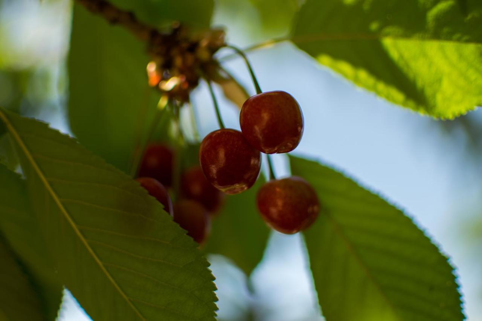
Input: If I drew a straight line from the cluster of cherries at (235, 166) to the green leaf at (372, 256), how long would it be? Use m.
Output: 0.070
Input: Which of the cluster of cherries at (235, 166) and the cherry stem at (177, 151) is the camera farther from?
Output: cherry stem
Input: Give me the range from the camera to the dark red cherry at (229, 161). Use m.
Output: 0.199
